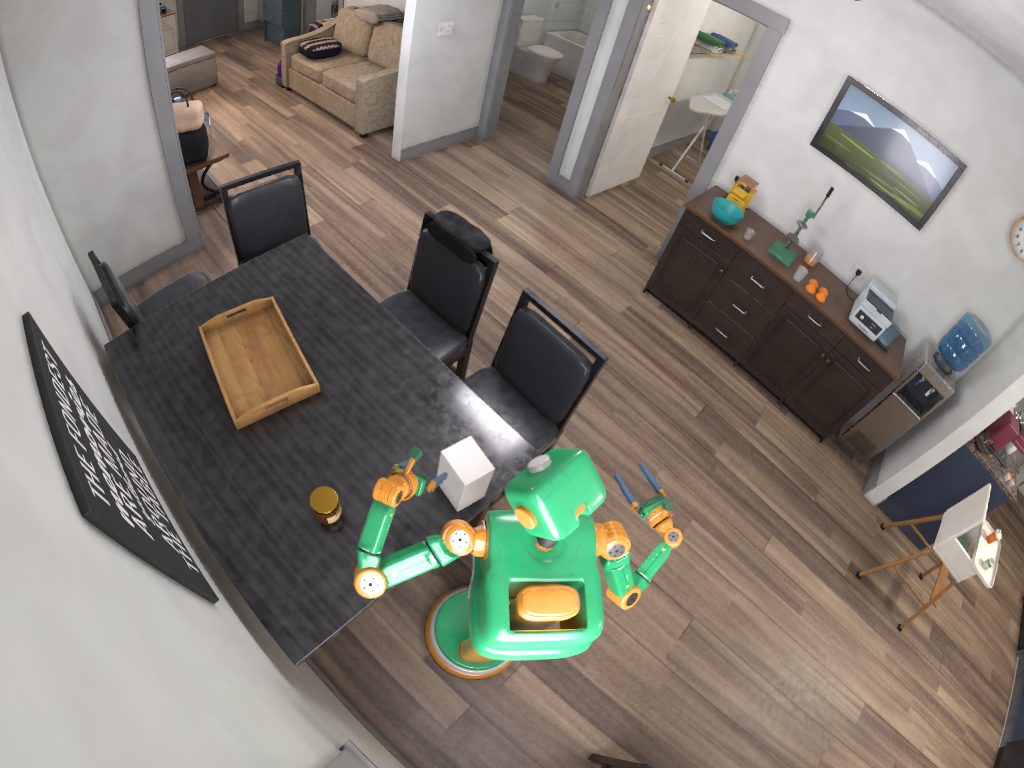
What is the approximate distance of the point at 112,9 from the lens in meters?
1.468

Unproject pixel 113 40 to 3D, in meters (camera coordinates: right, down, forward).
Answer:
(-2.071, -1.785, 1.600)

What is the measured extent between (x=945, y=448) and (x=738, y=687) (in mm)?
1949

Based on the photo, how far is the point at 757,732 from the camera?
194.0cm

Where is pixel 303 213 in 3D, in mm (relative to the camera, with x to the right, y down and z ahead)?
(-1046, -855, 2290)

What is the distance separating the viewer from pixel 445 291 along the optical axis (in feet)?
7.007

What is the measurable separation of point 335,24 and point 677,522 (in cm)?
581.2

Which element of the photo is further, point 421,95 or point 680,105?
point 680,105

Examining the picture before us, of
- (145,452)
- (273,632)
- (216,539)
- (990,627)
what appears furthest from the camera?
(990,627)

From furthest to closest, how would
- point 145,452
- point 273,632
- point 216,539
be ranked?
1. point 145,452
2. point 216,539
3. point 273,632

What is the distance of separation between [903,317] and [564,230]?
264.9 cm

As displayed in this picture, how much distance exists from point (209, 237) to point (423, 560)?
127.84 inches

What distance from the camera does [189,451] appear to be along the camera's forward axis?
1.371 m

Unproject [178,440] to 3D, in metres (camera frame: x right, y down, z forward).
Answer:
(-1.078, 0.183, 1.381)

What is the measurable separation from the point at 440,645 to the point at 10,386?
5.833 ft

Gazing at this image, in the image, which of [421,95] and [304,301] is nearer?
[304,301]

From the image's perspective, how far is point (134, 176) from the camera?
2274 millimetres

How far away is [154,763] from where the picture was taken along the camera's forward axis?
0.869 feet

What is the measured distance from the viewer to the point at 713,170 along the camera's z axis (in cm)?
317.3

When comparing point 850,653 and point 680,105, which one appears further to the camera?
point 680,105

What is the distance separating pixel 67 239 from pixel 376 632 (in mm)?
2868

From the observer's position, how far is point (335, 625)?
119.6 centimetres

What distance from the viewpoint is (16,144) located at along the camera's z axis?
1196 millimetres
